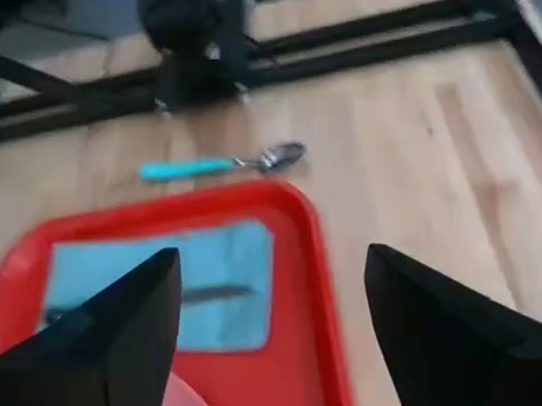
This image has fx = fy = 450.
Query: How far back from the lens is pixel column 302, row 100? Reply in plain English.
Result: Roughly 21.8 inches.
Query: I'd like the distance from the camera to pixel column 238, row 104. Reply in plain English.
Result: About 22.5 inches.
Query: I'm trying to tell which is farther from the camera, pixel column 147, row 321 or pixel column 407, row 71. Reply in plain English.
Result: Pixel column 407, row 71 lies farther out.
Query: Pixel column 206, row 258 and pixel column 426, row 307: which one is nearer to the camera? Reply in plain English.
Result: Pixel column 426, row 307 sits closer.
